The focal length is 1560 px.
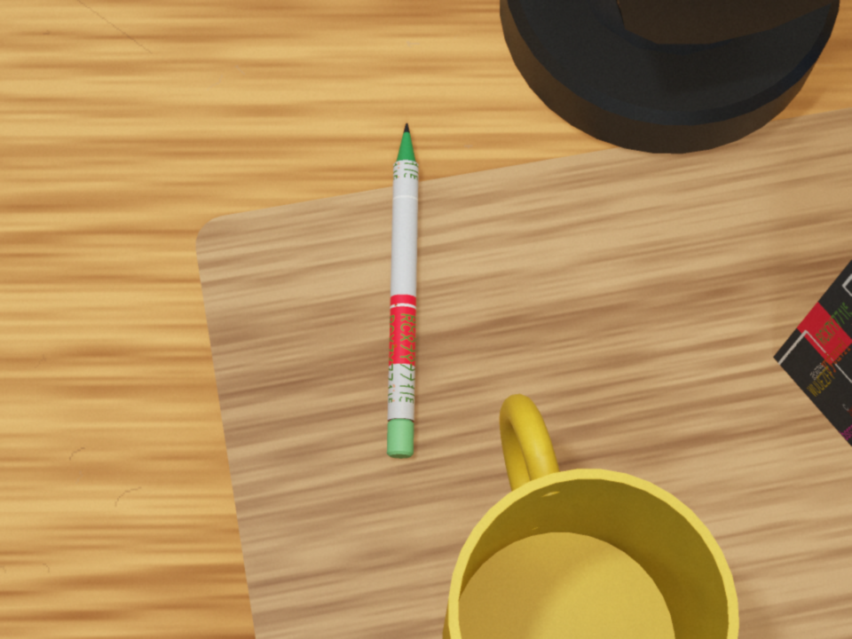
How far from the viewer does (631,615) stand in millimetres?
562

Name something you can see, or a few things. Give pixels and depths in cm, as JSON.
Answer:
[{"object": "mug", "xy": [585, 555], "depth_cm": 56.8}]

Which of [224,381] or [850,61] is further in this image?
[850,61]

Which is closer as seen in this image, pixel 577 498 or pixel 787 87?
pixel 577 498

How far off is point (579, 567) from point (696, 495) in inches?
2.06

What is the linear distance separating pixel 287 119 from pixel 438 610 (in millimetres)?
204

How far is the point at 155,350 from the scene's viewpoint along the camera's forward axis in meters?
0.596

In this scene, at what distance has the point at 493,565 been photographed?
0.567 metres

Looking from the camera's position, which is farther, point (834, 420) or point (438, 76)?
point (438, 76)

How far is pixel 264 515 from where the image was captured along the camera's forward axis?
0.576 m

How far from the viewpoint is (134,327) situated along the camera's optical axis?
1.965ft

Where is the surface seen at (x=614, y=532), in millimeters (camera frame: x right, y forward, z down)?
(66, 548, 75)

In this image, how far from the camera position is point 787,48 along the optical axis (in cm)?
59.5

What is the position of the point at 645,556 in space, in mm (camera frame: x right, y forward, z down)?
(78, 551, 84)

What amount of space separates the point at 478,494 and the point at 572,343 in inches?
2.72

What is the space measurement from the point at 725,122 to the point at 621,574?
17.5 centimetres

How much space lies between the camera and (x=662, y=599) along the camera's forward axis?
0.564 meters

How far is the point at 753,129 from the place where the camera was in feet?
2.018
